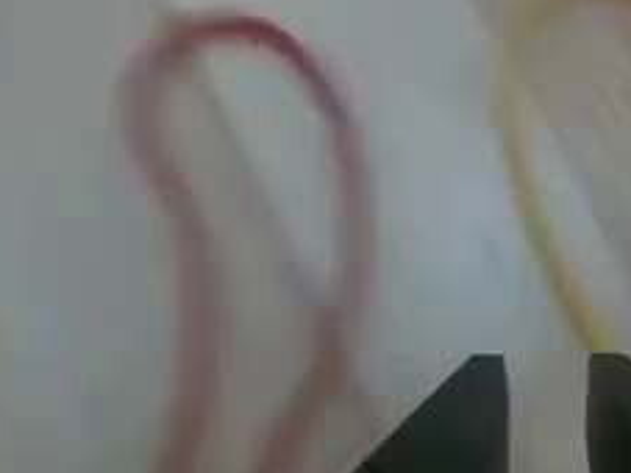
[request] How far off is the point at [412, 388] from whoever took this picture? A rough figure will do.
[reply] 0.13 metres
[request] The point at [29, 324] — depth? A rough figure will do.
[reply] 0.14 metres
[request] What's the distance between the point at [368, 20] and the point at [460, 179]? A rough figure will do.
[reply] 0.03 metres
[request] Let me know the depth of the point at [490, 198]. A rough figure will do.
[reply] 0.14 metres
[request] Depth estimate for the point at [137, 388], please. A rough figure will do.
[reply] 0.13 metres
[request] Range to the point at [537, 429]? A rough figure will do.
[reply] 0.13 metres
